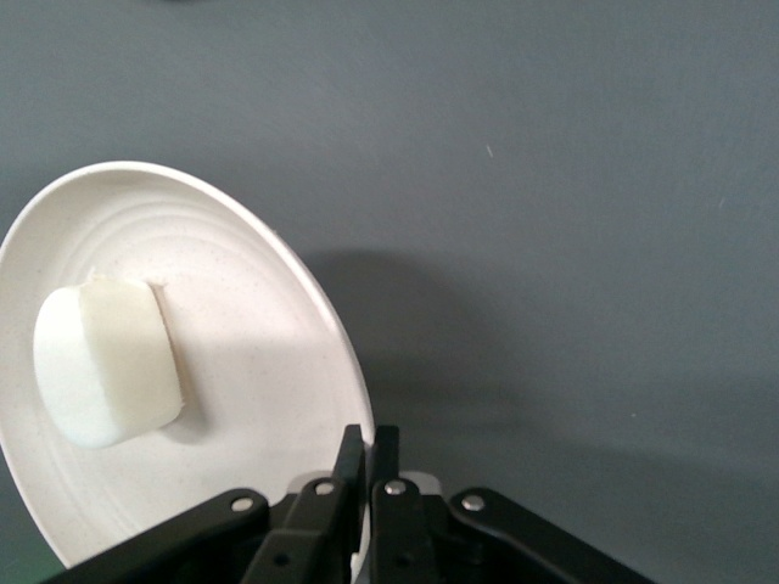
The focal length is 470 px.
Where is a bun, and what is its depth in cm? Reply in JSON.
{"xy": [105, 361], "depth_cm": 16.6}
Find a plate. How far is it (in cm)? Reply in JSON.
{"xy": [269, 353], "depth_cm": 18.5}
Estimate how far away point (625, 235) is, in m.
0.223
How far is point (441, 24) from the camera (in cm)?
23.2
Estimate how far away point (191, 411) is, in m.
0.200
